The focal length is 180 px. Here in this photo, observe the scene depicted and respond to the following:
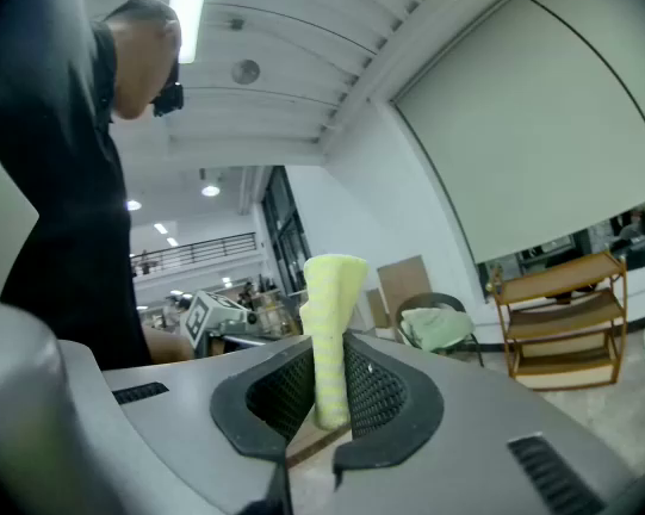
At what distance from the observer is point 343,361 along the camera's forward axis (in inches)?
3.84

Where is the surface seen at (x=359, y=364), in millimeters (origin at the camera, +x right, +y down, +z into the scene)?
(18, 55, 84)

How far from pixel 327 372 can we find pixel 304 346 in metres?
0.020

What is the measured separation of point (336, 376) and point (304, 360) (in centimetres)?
2.1

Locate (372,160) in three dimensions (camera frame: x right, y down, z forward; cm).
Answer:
(45.8, -89.5, 149.5)

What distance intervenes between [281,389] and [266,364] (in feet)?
0.048

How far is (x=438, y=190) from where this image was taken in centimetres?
110.9

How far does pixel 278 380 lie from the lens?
0.070 meters

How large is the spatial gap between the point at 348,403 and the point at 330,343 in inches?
1.55

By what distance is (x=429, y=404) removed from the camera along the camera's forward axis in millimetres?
43

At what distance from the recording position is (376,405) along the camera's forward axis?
69 millimetres

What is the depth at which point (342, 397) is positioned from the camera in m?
0.090

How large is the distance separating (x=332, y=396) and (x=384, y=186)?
1.623 m

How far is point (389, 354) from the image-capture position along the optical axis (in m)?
0.075

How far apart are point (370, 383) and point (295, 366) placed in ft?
0.122

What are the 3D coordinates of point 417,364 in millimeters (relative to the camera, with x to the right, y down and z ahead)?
(40, 46, 65)

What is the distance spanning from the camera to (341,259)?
0.107 m

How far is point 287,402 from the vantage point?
75 mm

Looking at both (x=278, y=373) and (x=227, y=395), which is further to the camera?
(x=278, y=373)
